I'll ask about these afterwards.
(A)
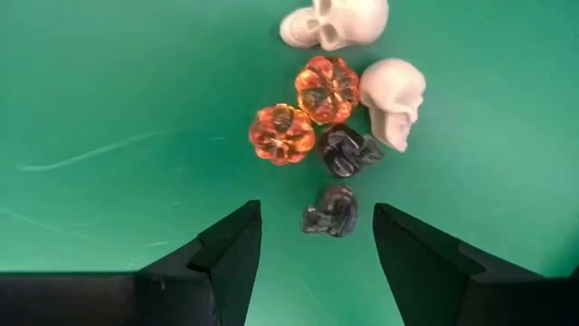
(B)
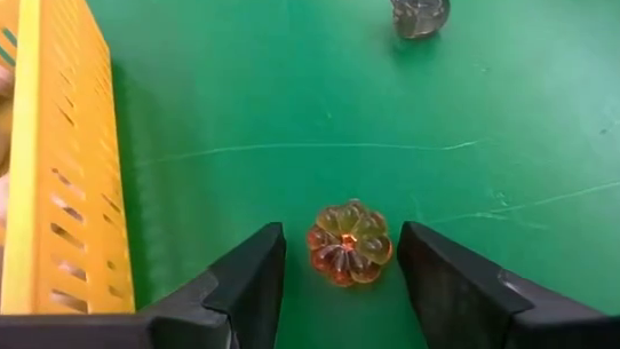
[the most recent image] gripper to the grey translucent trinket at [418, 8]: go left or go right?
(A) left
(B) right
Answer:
B
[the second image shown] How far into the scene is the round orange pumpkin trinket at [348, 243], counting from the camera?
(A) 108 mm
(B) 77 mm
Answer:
A
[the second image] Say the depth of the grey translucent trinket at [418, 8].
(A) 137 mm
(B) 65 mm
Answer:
A
